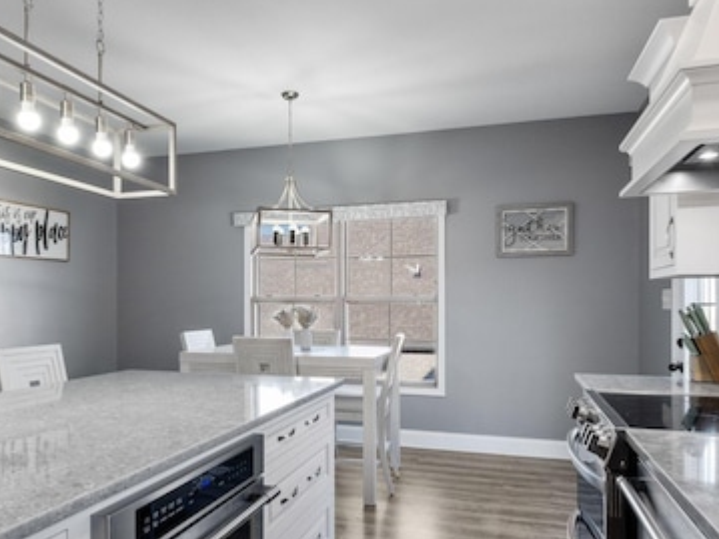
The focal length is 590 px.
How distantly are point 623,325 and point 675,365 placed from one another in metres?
1.45

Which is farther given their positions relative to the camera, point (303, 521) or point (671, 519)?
point (303, 521)

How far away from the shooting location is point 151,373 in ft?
9.07

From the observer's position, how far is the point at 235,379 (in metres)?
2.53

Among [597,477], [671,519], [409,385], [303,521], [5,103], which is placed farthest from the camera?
[409,385]

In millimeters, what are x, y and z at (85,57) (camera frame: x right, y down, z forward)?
(-1619, -1240, 3392)

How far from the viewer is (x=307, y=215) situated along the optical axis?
397cm

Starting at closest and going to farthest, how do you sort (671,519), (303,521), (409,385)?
1. (671,519)
2. (303,521)
3. (409,385)

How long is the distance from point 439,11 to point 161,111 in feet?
7.54

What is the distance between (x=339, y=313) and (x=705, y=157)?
3.66 metres

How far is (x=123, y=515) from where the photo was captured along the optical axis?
1.09m

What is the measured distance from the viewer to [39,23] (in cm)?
295

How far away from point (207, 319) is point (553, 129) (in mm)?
3371

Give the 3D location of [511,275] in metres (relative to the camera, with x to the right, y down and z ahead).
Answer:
(1.18, 0.06, 4.75)

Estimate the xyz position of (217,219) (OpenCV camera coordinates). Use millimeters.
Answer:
(-1344, -459, 5418)

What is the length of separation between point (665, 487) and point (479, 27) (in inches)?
102

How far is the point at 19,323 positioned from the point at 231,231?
195cm

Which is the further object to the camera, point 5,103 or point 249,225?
point 249,225

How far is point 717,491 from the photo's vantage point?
109cm

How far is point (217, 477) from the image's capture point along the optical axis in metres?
1.46

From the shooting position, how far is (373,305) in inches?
202

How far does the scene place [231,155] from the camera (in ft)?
17.7

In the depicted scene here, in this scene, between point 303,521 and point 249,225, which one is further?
point 249,225
